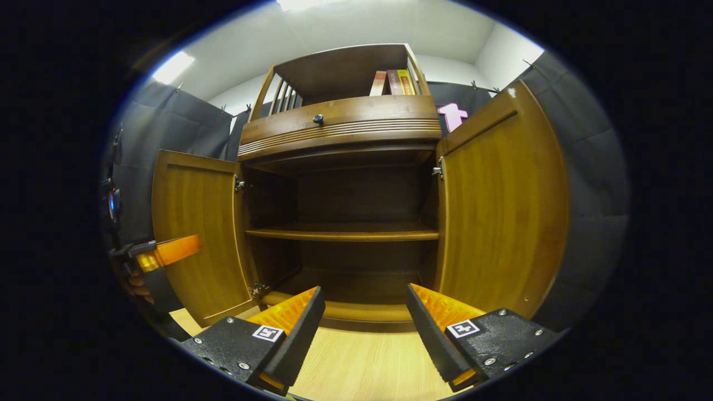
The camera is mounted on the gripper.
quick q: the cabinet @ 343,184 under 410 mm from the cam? no
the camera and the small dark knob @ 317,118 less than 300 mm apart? no
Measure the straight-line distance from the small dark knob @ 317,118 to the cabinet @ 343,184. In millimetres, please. Roughly 421 mm.
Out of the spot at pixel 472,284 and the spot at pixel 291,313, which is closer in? The spot at pixel 291,313, I think.
